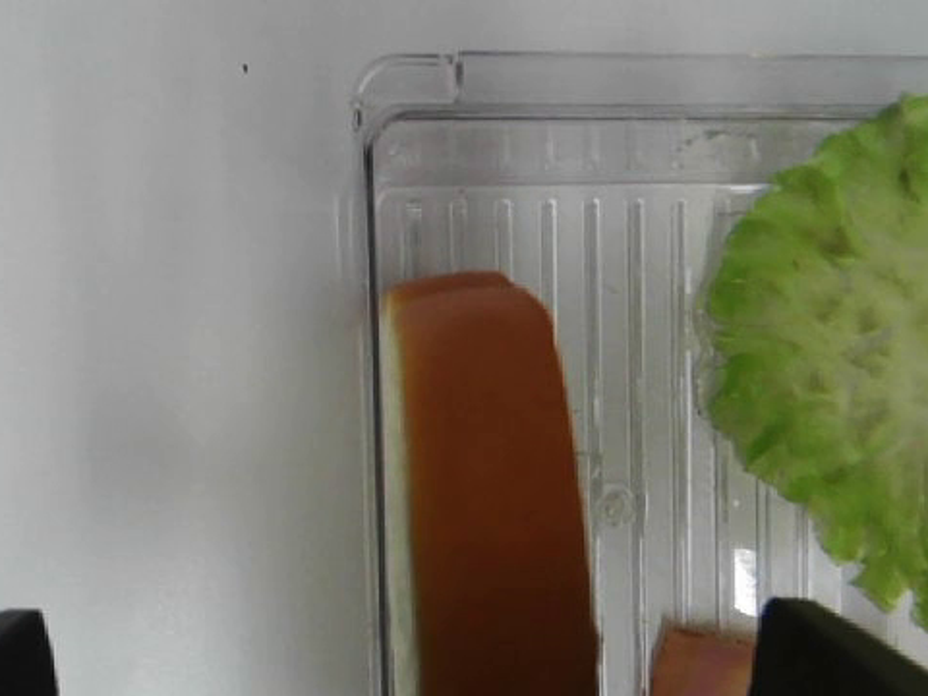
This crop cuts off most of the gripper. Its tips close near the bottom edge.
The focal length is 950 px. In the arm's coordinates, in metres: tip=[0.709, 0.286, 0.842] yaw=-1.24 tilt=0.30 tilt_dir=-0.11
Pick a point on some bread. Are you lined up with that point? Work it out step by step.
Bread: pixel (486, 540)
Where the gripper would land: (401, 672)
Offset right in the picture ~ 0.008 m
Offset up in the picture ~ 0.020 m
Picture right, in the arm's axes = (cos(yaw), sin(yaw)) = (cos(-1.24), sin(-1.24)) = (0.325, -0.946)
Picture up, in the arm's axes = (-sin(yaw), cos(yaw)) = (0.946, 0.325)
Move = offset right * picture right + offset up * picture up = 0.008 * (0.325, -0.946) + 0.020 * (0.946, 0.325) = (0.022, -0.001) m
Goal = tip + move = (0.709, 0.286) + (0.022, -0.001) = (0.731, 0.285) m
Length of the move = sqrt(0.022**2 + (-0.001)**2) = 0.022 m
Lined up (within 0.02 m)? 0.022 >= 0.02, so no
